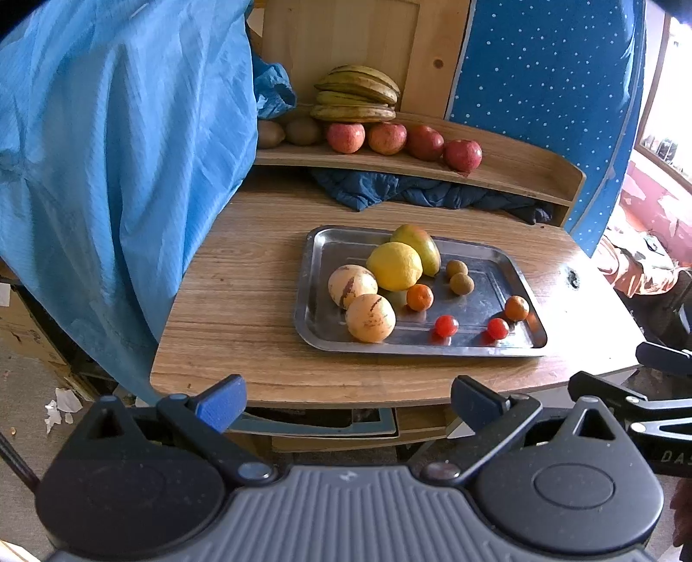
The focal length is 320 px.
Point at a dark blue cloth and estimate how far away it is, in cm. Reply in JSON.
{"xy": [389, 188], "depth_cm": 51.4}
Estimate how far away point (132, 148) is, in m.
0.246
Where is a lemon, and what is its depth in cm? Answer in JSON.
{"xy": [395, 266], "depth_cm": 34.4}
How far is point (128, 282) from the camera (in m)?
0.337
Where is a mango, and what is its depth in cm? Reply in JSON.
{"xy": [422, 247], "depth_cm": 37.7}
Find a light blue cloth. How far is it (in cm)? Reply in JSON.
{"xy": [108, 151], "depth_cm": 24.2}
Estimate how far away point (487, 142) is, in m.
0.556
